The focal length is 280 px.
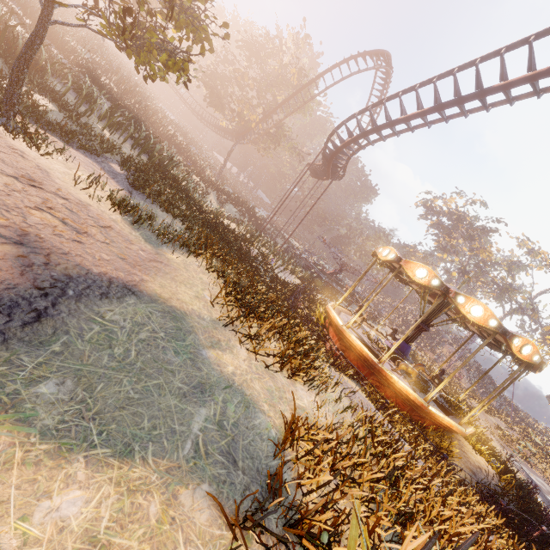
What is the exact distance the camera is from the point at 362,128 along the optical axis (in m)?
17.2

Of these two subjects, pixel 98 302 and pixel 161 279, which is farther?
pixel 161 279

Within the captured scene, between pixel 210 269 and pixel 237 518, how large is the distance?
18.0ft

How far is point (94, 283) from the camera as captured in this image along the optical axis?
3674 millimetres

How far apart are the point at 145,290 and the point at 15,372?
7.29ft

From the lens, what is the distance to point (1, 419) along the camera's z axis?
187 cm

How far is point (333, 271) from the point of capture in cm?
3578

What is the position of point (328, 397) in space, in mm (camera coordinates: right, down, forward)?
(1074, 2449, 5500)

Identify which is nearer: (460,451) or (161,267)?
(161,267)

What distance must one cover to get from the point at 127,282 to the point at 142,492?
2898mm

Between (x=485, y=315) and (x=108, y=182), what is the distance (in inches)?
476

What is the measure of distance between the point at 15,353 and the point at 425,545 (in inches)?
140

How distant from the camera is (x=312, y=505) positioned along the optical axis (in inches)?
116

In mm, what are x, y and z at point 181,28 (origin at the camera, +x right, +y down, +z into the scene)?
(-1748, -4616, 5156)

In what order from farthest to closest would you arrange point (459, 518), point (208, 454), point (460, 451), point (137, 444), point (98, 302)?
point (460, 451) → point (459, 518) → point (98, 302) → point (208, 454) → point (137, 444)

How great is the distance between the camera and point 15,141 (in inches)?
226

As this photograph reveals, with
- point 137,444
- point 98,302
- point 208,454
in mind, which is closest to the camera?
point 137,444

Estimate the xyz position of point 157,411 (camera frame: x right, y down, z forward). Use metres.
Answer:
(-1.15, 1.34, 2.70)

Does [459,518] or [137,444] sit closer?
[137,444]

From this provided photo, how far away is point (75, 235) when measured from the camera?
4.32 metres

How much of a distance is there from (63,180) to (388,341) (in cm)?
1336

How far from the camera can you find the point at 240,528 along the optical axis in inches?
84.5

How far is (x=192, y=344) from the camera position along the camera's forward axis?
13.0 feet
